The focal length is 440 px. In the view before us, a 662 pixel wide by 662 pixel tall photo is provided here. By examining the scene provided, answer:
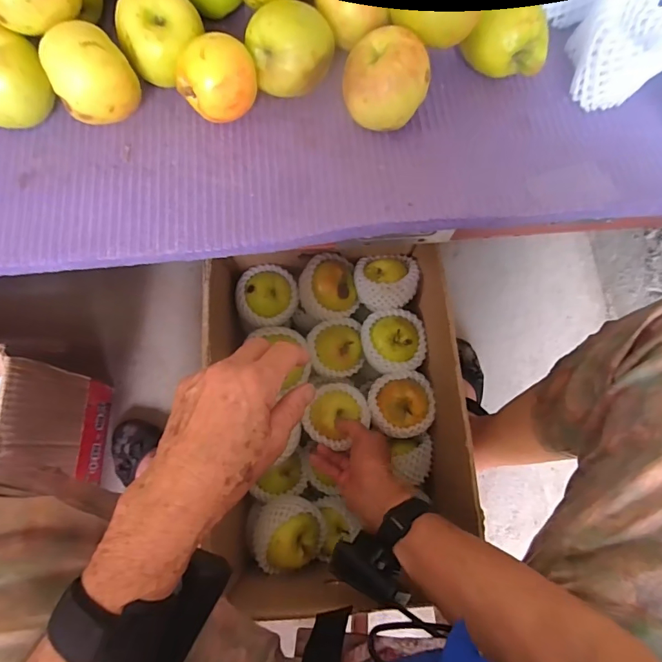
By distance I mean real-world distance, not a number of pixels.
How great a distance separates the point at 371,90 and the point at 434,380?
0.349 meters

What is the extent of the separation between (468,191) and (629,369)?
0.191m

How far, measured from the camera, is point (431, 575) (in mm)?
355

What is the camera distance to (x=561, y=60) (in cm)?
36.4

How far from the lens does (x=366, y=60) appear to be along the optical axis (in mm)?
302

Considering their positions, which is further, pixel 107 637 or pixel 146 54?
pixel 146 54

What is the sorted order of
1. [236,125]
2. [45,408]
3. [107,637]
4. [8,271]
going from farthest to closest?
[45,408] → [236,125] → [8,271] → [107,637]

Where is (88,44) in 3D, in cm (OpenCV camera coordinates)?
(-15.7, -18.5, 28.5)

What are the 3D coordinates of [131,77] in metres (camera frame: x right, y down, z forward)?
(-0.140, -0.178, 0.310)

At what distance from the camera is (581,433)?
0.415 metres

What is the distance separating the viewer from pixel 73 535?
306 millimetres

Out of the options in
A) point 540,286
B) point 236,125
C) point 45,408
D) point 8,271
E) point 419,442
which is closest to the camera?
point 8,271

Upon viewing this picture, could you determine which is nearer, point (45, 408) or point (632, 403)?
point (632, 403)

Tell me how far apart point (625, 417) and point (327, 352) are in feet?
1.063

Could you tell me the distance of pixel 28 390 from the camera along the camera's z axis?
0.476 meters

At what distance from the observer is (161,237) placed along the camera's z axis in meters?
0.316

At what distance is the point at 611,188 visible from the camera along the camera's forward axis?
322 millimetres

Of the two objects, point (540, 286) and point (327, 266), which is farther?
point (540, 286)

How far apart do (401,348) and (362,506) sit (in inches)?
7.99

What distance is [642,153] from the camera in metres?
0.336

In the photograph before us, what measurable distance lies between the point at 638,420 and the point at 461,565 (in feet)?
0.584

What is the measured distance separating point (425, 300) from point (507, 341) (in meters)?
0.262

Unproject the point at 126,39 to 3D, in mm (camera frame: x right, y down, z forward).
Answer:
(-146, -208, 314)
